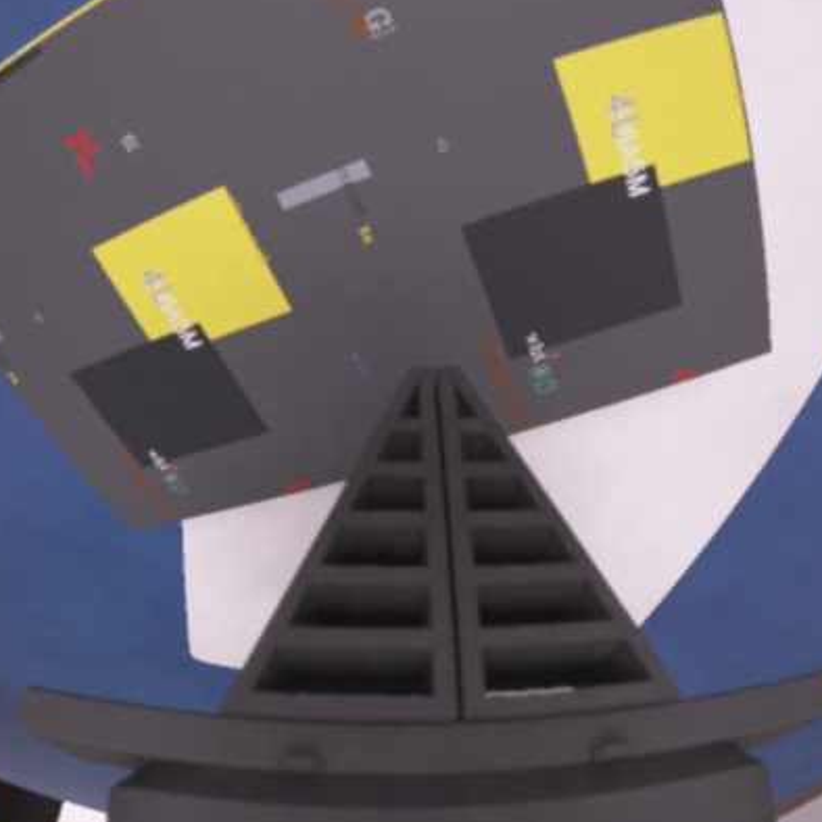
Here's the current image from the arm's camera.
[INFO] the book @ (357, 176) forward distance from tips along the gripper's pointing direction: 5.0 cm.
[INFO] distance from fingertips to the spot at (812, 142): 13.8 cm.
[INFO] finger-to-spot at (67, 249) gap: 10.0 cm.
